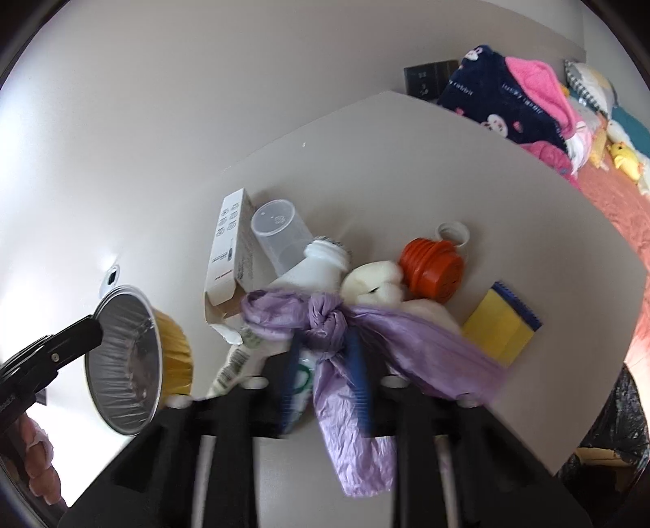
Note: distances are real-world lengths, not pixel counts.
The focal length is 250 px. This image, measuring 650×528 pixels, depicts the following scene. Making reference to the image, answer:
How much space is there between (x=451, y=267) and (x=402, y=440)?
0.11 m

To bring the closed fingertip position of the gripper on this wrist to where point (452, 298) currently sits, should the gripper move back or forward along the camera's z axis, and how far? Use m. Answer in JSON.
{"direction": "forward", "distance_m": 0.028}

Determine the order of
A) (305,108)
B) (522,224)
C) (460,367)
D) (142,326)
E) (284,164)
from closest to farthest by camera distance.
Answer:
(460,367) < (142,326) < (522,224) < (284,164) < (305,108)

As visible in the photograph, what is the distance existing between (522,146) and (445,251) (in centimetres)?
33.4

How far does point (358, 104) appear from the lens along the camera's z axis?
0.34 metres

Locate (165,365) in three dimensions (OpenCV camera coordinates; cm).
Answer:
(-6.6, 3.8, 8.2)

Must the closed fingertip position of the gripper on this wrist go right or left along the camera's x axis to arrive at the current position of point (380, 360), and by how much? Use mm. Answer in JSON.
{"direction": "right", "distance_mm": 20}

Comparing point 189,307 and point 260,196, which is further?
point 260,196

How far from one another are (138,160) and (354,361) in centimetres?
36.0

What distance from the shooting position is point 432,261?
0.438ft

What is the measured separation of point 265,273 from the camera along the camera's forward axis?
0.673 feet

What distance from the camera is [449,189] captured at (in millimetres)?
205

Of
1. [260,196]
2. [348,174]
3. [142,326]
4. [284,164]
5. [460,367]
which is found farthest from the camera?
[284,164]

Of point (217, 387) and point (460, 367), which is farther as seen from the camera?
point (217, 387)

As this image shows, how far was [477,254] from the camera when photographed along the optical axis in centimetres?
16.7

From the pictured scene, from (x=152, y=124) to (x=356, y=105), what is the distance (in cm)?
31.0

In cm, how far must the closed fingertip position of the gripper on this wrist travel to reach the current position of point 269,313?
3.5

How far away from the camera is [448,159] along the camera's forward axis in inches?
8.89

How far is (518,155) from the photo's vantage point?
20.5 cm

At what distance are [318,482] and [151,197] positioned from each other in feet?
1.29

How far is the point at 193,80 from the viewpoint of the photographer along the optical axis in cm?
20.9

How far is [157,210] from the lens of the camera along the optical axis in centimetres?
31.2

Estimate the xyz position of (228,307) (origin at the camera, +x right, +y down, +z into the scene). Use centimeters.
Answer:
(-5.9, 2.0, 14.2)

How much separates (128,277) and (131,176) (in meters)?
0.14

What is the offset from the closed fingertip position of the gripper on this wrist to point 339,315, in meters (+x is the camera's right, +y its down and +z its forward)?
(0.006, -0.016, -0.010)

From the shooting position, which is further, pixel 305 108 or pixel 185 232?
pixel 305 108

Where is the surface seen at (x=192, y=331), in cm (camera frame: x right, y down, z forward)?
(-12.2, 5.3, 20.1)
